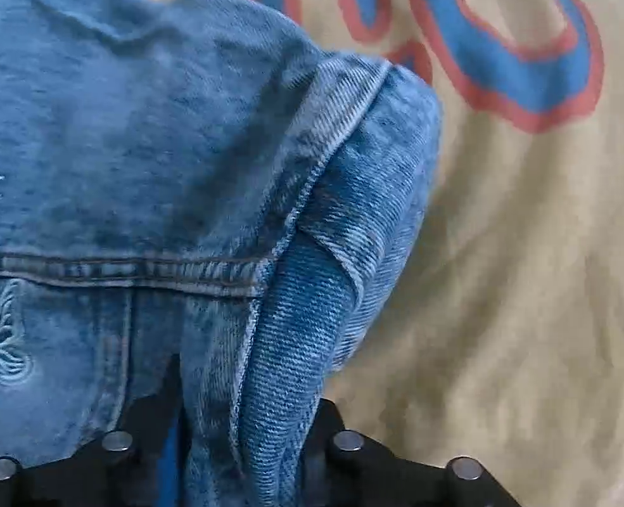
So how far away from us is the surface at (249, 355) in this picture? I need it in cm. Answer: 8.2 cm
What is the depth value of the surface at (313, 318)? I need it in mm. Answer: 83 mm
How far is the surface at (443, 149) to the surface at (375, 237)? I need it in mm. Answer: 79 mm
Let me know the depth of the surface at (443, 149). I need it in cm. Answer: 14.6 cm
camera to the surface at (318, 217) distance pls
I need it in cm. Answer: 8.6 cm
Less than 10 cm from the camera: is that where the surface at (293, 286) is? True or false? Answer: true
